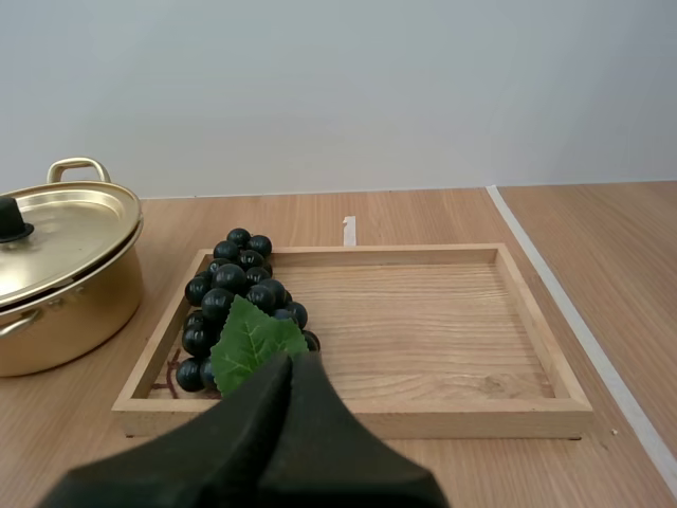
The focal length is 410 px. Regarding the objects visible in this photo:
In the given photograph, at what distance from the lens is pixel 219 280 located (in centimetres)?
25.8

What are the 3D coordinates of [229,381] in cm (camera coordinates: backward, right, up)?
(-21.2, -5.8, -6.4)

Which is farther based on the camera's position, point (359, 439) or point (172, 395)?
point (172, 395)

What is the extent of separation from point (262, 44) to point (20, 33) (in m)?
0.235

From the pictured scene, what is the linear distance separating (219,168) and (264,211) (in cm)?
7.8

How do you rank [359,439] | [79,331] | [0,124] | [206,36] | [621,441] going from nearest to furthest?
1. [359,439]
2. [621,441]
3. [79,331]
4. [206,36]
5. [0,124]

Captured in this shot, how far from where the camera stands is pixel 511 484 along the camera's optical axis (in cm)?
20.8

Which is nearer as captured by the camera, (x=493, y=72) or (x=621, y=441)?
(x=621, y=441)

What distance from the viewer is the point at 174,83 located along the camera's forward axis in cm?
42.2

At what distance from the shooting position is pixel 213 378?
232 mm

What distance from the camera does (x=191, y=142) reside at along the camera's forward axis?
460 mm

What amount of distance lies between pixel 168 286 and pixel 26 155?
0.923ft

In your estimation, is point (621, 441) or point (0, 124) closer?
point (621, 441)

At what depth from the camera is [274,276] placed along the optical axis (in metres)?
0.346

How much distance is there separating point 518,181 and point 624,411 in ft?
0.993

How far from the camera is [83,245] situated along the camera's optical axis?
0.926 feet

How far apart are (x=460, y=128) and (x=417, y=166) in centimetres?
6.2

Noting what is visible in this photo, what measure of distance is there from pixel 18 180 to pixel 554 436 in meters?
0.605

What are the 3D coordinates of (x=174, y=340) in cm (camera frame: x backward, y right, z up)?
(-28.9, -11.8, -5.8)

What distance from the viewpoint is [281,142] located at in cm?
45.8

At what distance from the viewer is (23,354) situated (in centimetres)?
26.1

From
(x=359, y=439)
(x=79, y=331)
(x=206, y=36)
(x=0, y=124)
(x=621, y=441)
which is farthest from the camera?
(x=0, y=124)

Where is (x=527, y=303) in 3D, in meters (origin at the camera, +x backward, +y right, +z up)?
(-0.285, 0.130, -0.031)
